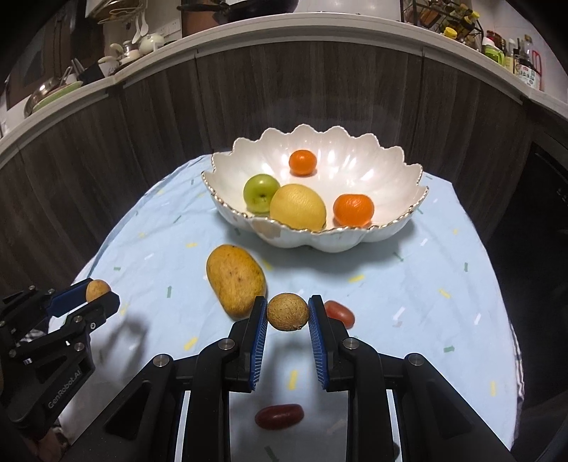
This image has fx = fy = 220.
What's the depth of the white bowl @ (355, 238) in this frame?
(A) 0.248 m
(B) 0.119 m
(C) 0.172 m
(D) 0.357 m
(C)
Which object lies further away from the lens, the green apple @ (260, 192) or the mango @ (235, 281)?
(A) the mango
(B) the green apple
(B)
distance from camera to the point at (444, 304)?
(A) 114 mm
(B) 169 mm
(B)
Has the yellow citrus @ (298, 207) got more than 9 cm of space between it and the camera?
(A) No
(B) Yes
(B)
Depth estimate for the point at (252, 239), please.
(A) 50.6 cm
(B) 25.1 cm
(B)
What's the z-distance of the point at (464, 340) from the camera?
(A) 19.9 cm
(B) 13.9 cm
(B)
